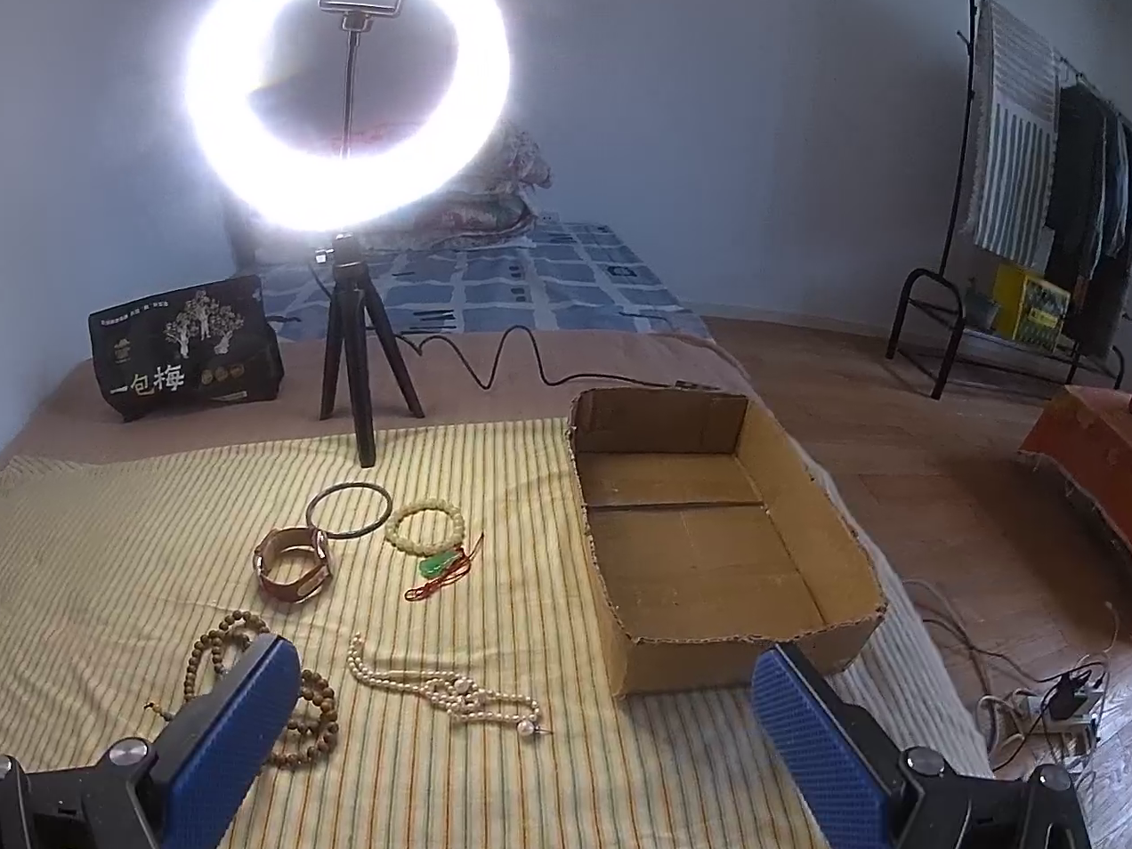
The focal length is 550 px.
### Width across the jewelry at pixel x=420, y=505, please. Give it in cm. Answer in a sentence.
The width across the jewelry at pixel x=420, y=505 works out to 5.9 centimetres.

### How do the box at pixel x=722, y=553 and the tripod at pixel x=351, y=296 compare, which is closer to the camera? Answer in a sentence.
When the box at pixel x=722, y=553 and the tripod at pixel x=351, y=296 are compared by distance to the camera, the closer is the box.

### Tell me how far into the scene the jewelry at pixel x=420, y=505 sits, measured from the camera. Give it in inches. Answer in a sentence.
Seen from the camera, the jewelry at pixel x=420, y=505 lies at a depth of 16.6 inches.

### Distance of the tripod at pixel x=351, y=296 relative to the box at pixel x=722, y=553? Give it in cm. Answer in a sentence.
The real-world distance between the box at pixel x=722, y=553 and the tripod at pixel x=351, y=296 is approximately 36.6 centimetres.

